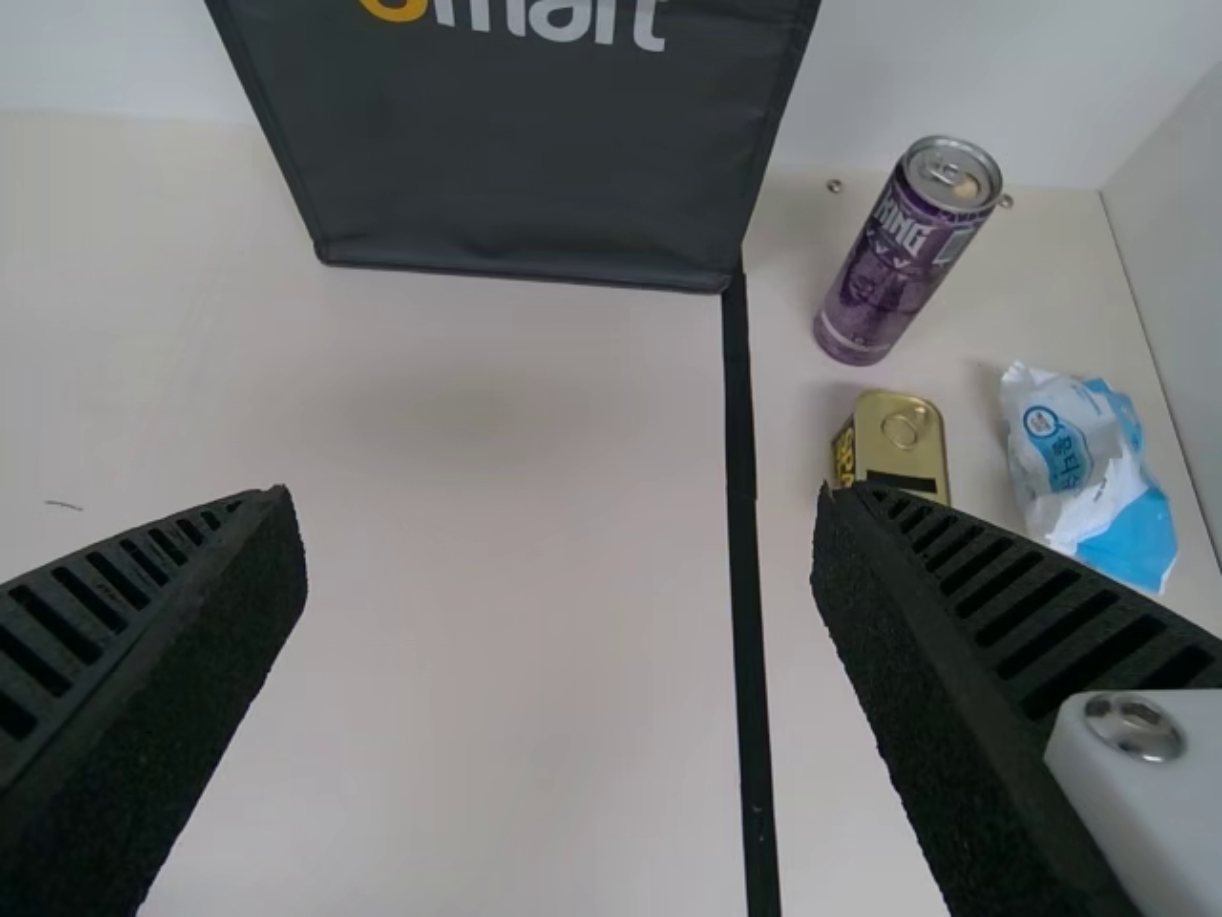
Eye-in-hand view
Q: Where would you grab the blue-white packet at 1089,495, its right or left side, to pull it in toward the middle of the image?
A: left
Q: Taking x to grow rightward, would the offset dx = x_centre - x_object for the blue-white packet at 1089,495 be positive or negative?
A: negative
